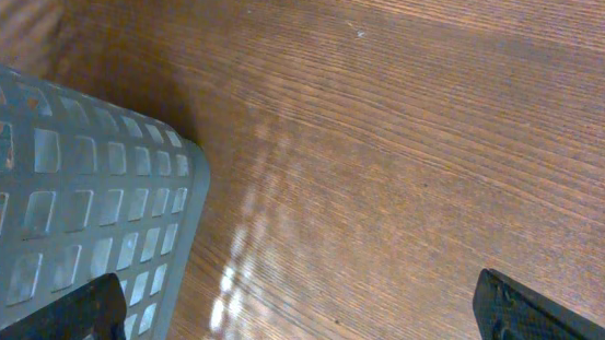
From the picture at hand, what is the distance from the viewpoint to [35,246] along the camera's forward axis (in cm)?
18.3

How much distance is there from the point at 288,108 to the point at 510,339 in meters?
0.26

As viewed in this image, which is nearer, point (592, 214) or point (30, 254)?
point (30, 254)

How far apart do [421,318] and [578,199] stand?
5.24 inches

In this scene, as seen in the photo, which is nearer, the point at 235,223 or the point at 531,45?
the point at 531,45

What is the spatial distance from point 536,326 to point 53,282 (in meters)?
0.23

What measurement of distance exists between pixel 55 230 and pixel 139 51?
26.9 cm

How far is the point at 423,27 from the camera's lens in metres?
0.27

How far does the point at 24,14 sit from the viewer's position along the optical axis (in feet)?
1.62

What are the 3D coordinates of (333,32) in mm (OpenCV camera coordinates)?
(26, -118, 303)

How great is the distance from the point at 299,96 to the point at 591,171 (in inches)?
8.58

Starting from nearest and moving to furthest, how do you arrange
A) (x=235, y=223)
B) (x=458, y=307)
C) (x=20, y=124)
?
(x=20, y=124), (x=458, y=307), (x=235, y=223)

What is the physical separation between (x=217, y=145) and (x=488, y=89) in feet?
0.78

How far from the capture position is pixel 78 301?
3.01 inches

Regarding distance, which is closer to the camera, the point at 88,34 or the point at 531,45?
the point at 531,45

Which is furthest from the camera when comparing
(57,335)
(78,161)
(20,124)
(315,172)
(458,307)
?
(315,172)

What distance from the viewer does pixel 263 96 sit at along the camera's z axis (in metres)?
0.33

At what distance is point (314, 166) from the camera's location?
0.30 meters

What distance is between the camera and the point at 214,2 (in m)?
0.36

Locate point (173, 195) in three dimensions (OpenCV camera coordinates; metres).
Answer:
(-0.106, 0.021, 0.291)

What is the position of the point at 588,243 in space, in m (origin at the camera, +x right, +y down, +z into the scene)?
(0.182, 0.047, 0.225)

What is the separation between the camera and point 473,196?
0.831 feet

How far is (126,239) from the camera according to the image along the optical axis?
24.8 cm
